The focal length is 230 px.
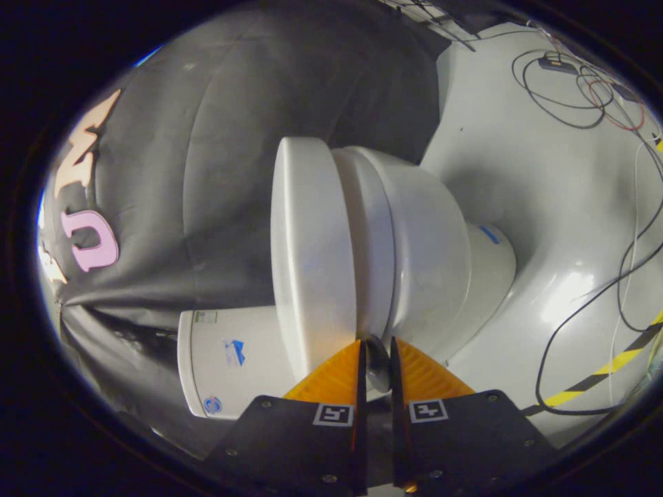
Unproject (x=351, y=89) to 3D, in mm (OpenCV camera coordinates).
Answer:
(27, -520, 491)

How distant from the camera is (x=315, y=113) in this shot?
53.3 cm

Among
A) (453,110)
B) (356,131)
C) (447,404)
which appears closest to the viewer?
(447,404)

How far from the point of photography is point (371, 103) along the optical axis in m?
0.530

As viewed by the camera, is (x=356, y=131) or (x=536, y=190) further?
(x=356, y=131)

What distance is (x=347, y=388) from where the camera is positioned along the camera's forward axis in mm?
86

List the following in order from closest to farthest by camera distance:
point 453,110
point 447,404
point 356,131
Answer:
point 447,404, point 453,110, point 356,131

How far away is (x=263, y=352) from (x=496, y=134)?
796 millimetres

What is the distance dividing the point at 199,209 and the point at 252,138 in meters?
0.291

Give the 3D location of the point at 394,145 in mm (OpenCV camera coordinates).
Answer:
(189, -391, 656)

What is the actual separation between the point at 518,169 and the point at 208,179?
762 mm

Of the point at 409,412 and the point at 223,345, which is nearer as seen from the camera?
the point at 409,412

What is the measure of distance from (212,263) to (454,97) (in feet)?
3.328

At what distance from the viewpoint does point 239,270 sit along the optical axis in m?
0.837

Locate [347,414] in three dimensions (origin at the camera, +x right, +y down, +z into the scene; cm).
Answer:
(0.2, 7.0, 6.2)

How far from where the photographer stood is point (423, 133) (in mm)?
630

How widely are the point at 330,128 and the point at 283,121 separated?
14.1cm

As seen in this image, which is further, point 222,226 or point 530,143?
point 222,226

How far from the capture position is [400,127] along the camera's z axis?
0.607 m

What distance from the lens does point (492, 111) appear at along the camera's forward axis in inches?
12.52

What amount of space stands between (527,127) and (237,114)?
0.675 m

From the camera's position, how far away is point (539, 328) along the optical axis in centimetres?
21.5

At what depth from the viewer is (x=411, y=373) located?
91 mm
